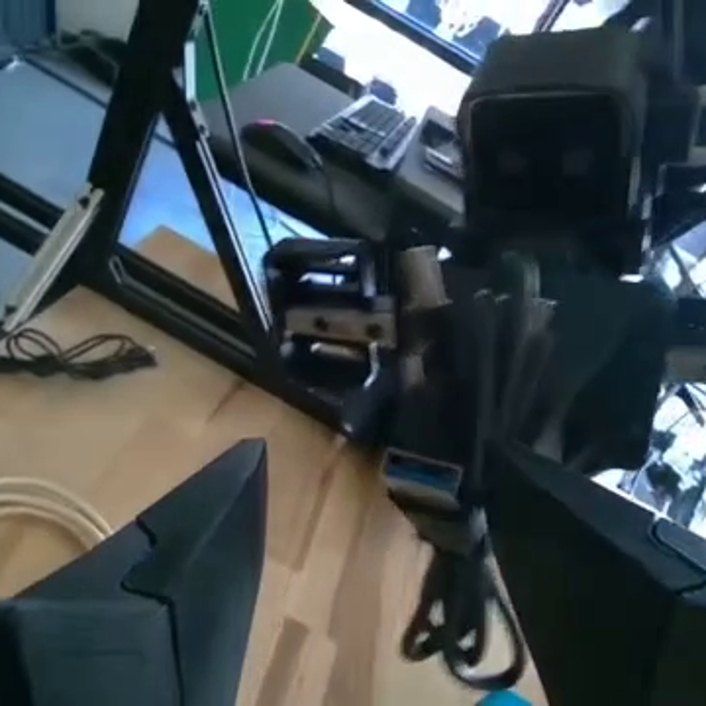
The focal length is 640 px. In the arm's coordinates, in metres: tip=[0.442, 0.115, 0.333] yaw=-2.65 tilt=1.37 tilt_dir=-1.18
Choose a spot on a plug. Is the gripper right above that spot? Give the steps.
Plug: pixel (420, 471)
Spot straight below the gripper: below the image
Gap right in the image ~ 0.018 m
Gap up in the image ~ 0.019 m
Image right, in the arm's axes = (cos(yaw), sin(yaw)) = (cos(-2.65), sin(-2.65)) = (-0.882, -0.472)
Image up, in the arm's axes = (-sin(yaw), cos(yaw)) = (0.472, -0.882)
Move = gap right * image right + gap up * image up = 0.018 * (-0.882, -0.472) + 0.019 * (0.472, -0.882) = (-0.007, -0.025) m
Target = tip + move = (0.442, 0.115) + (-0.007, -0.025) = (0.435, 0.090) m
Distance to move = sqrt((-0.007)**2 + (-0.025)**2) = 0.026 m
Lined up (within 0.02 m)? 0.026 >= 0.02, so no
